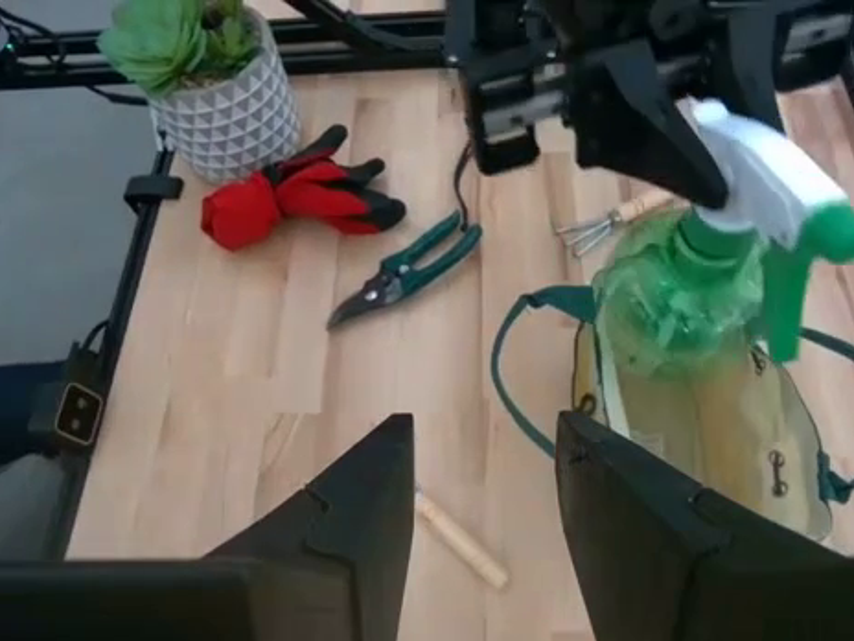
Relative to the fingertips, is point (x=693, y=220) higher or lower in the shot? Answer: Higher.
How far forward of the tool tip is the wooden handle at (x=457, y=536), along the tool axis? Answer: 265 mm.
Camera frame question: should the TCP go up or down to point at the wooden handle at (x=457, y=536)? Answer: Down.
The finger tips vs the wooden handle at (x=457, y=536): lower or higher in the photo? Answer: Higher.
